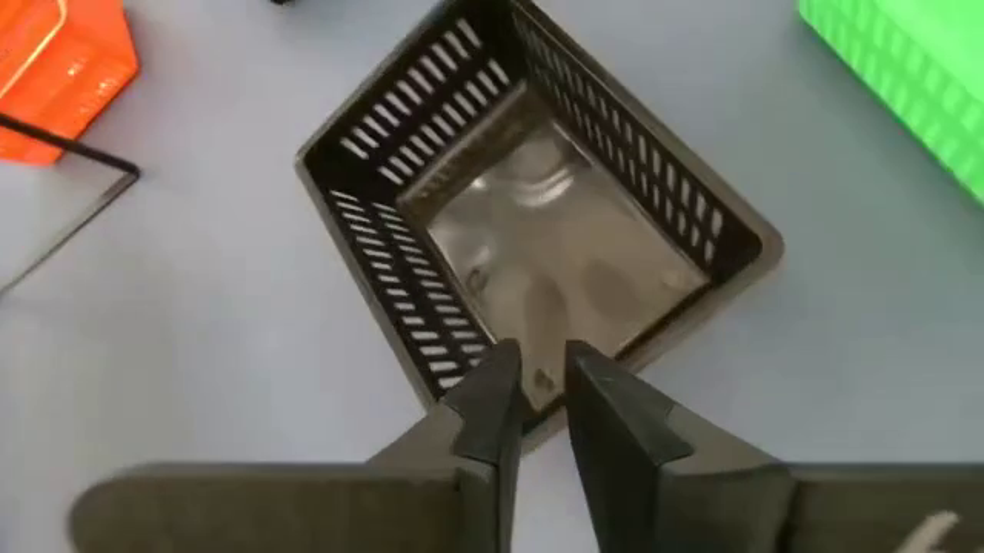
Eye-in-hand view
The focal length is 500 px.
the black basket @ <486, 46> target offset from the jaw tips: 1.5 cm to the left; 7.7 cm up; 13.4 cm forward.
